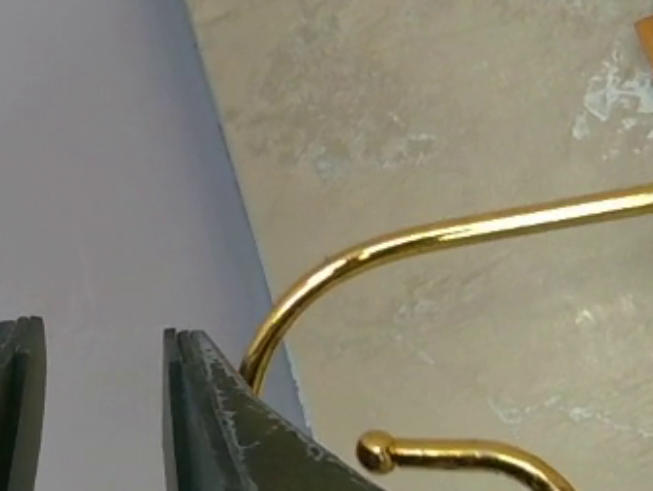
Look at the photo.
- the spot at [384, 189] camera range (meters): 0.47
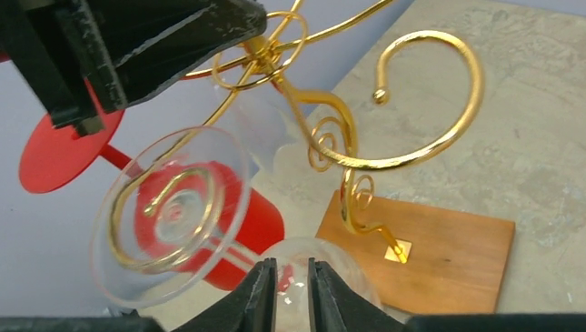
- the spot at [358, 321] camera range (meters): 0.08
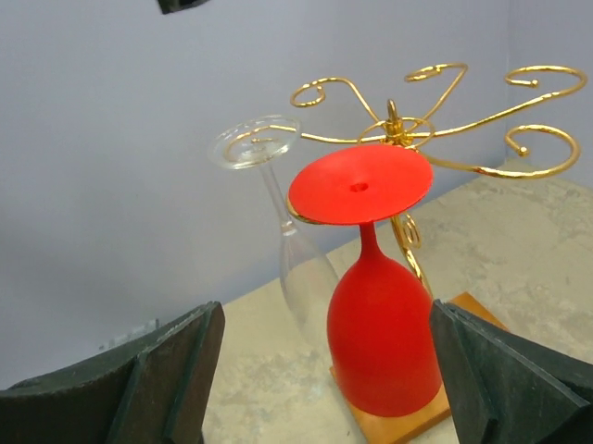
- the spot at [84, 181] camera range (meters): 0.55
